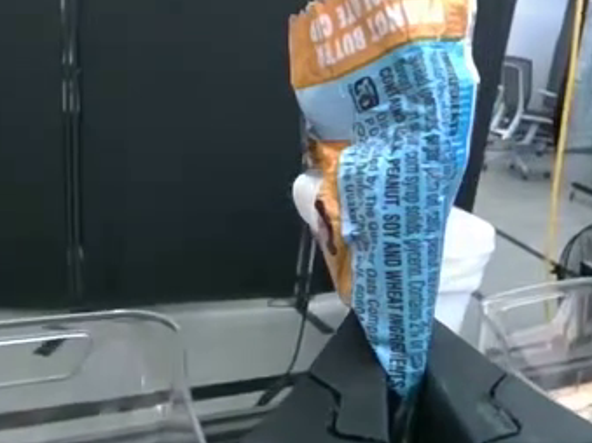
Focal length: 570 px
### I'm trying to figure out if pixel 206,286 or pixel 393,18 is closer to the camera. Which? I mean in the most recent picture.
Pixel 393,18

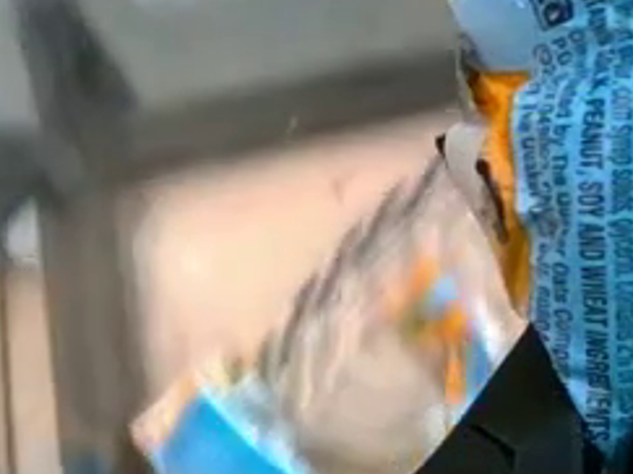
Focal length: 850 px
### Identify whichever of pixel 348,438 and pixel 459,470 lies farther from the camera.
Pixel 348,438

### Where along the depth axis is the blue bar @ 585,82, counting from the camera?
7.3 cm

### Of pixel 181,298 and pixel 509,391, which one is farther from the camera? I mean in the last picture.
Pixel 181,298

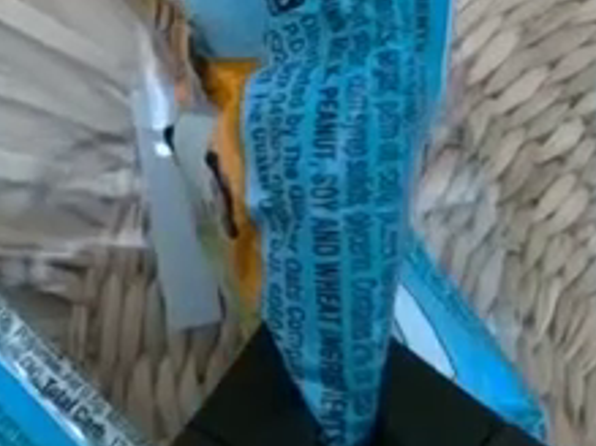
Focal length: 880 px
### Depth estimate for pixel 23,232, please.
14.9 cm

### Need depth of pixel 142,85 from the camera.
15.6 cm

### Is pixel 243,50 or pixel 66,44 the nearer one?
Pixel 243,50

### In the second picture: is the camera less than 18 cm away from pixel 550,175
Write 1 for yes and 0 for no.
1

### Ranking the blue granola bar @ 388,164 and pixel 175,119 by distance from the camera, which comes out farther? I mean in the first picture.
Pixel 175,119

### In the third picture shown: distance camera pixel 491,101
16.9 cm

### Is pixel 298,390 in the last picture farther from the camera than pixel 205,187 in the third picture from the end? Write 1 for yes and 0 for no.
0

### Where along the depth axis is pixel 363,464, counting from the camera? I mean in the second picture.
28.8 cm

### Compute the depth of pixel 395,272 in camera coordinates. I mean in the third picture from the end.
7.6 cm

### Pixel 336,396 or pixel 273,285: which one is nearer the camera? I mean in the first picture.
Pixel 336,396

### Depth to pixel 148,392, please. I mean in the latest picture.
15.1 cm

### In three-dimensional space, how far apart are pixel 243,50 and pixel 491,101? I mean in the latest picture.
9.4 cm

